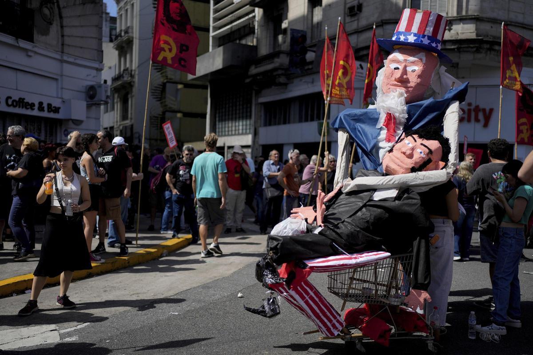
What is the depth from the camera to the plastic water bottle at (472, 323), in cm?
464.5
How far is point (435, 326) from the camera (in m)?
4.277
